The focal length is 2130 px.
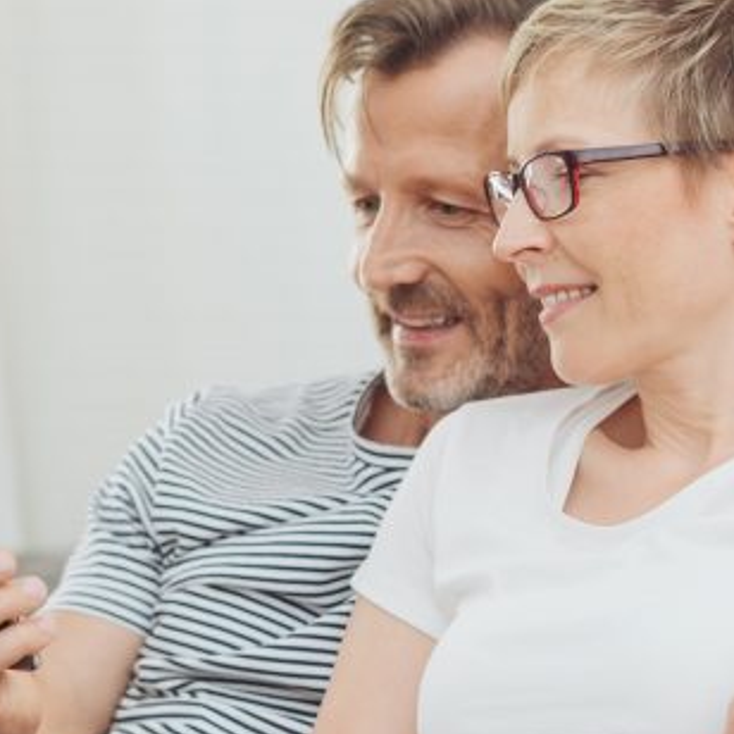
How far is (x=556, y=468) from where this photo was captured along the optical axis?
1519 millimetres

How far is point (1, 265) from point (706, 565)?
6.88 feet

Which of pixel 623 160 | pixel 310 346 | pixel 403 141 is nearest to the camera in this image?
pixel 623 160

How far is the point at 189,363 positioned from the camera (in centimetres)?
309

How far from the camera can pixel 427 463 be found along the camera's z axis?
161 centimetres

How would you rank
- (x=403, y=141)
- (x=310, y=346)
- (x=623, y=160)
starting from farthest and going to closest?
(x=310, y=346)
(x=403, y=141)
(x=623, y=160)

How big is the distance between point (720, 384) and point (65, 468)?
1944 millimetres

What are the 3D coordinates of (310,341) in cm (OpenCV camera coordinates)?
(-8, -3, 293)

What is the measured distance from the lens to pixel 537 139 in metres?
1.50

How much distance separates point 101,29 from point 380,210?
4.60 ft

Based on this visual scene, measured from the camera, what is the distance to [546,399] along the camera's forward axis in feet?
5.27

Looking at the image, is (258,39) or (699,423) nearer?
(699,423)

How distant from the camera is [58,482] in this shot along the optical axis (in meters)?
3.28

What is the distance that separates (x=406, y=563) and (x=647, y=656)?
0.92 feet

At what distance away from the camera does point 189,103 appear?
309 cm

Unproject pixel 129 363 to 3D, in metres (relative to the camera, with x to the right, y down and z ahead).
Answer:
(-0.35, -0.01, 3.18)

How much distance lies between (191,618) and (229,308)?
1258 millimetres

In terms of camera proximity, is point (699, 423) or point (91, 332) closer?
point (699, 423)

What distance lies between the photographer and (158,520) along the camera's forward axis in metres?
1.89

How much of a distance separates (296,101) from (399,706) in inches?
61.1

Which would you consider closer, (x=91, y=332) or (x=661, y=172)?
(x=661, y=172)

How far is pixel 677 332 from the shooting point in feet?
4.81

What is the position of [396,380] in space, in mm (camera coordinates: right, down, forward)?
(26, 11, 1844)
